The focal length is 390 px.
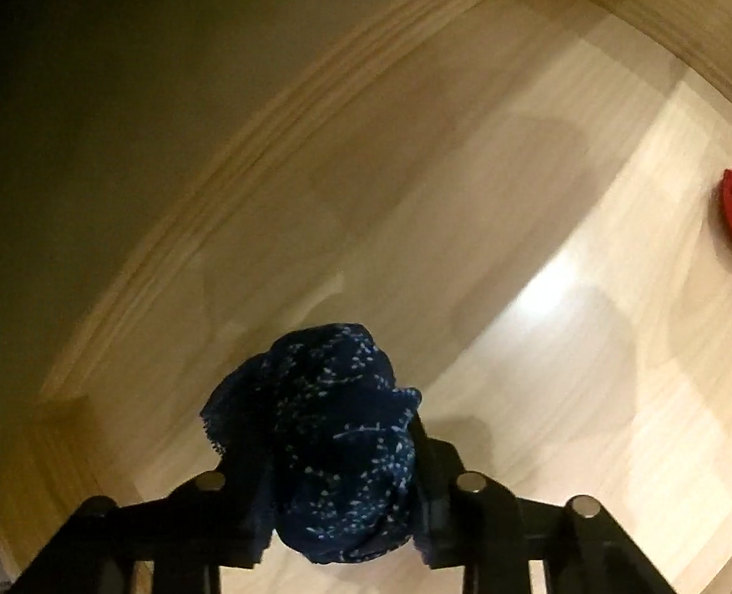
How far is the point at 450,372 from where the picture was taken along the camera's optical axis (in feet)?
0.427

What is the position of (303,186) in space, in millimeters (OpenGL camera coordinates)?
(-26, 47, -159)

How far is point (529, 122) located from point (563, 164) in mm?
24

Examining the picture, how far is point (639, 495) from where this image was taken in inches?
3.99

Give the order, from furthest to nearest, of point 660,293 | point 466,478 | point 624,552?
point 660,293 → point 466,478 → point 624,552

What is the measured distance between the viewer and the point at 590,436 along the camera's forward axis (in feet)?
0.369

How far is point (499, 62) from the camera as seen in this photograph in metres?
0.151

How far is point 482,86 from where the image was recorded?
151mm

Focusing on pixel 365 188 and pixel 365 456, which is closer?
pixel 365 456

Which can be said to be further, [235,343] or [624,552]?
[235,343]

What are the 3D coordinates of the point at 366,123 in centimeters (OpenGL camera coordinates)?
(0.1, 7.6, -15.9)

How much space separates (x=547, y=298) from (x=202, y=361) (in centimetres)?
13.9

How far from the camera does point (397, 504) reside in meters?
0.083

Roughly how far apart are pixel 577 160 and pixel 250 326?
150 millimetres

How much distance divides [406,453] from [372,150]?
0.396ft

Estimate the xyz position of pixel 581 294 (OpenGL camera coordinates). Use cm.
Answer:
(7.8, 0.1, -12.4)

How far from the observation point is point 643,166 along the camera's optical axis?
12.6cm

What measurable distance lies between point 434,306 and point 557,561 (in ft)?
0.308

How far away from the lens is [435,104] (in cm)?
15.4

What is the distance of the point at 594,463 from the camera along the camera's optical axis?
11.0cm

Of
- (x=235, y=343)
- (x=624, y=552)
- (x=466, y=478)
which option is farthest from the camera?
(x=235, y=343)

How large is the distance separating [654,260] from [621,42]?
124 mm

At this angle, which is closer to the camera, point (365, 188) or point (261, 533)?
point (261, 533)
